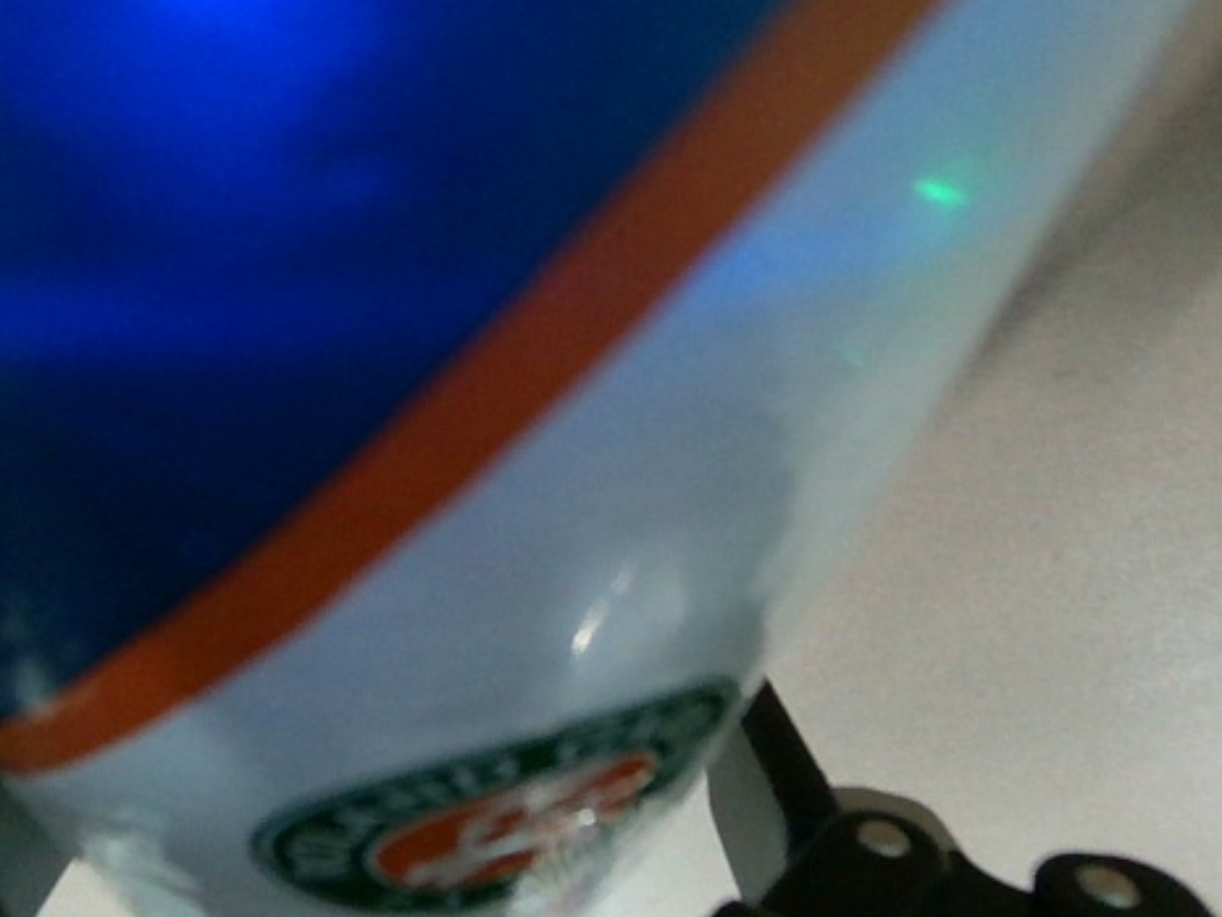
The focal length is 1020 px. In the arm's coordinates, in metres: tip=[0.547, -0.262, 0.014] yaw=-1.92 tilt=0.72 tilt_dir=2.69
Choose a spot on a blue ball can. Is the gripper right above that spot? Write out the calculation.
Blue ball can: at (416, 224)
Spot straight below the gripper: (412, 724)
Gap right in the image ~ 0.002 m
Gap up in the image ~ 0.084 m
Image right, in the arm's axes = (cos(yaw), sin(yaw)) = (cos(-1.92), sin(-1.92)) = (-0.342, -0.940)
Image up, in the arm's axes = (-sin(yaw), cos(yaw)) = (0.940, -0.342)
Move = gap right * image right + gap up * image up = 0.002 * (-0.342, -0.940) + 0.084 * (0.940, -0.342) = (0.078, -0.031) m
New position = tip + move = (0.547, -0.262) + (0.078, -0.031) = (0.625, -0.293) m
Distance to move = sqrt(0.078**2 + (-0.031)**2) = 0.084 m
Lined up (within 0.02 m)? 0.084 >= 0.02, so no
